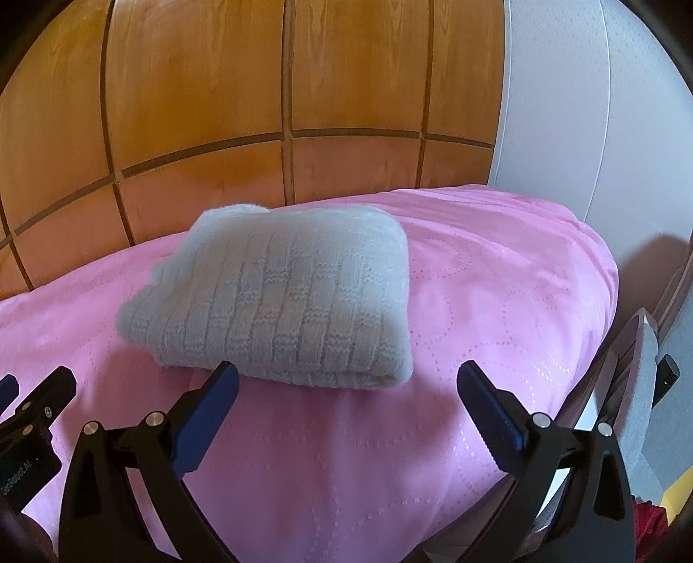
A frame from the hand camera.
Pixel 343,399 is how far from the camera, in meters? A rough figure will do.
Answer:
About 0.17 meters
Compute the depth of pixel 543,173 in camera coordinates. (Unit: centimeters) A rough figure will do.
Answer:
About 67 centimeters
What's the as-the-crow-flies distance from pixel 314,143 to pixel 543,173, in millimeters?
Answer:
About 773 millimeters
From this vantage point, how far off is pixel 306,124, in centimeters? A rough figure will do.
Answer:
About 50 centimeters
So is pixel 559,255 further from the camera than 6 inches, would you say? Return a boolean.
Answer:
True
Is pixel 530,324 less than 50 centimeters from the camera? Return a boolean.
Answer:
True
